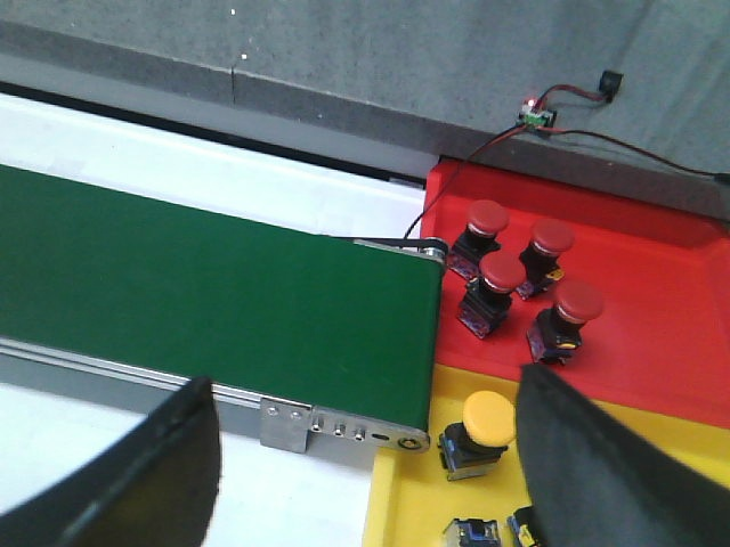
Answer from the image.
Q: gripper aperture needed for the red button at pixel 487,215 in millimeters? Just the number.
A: 35
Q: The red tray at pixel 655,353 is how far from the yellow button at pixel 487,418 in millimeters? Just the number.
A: 242
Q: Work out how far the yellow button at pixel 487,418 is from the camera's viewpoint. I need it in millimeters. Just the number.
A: 365
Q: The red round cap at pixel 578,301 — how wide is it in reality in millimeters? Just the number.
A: 37
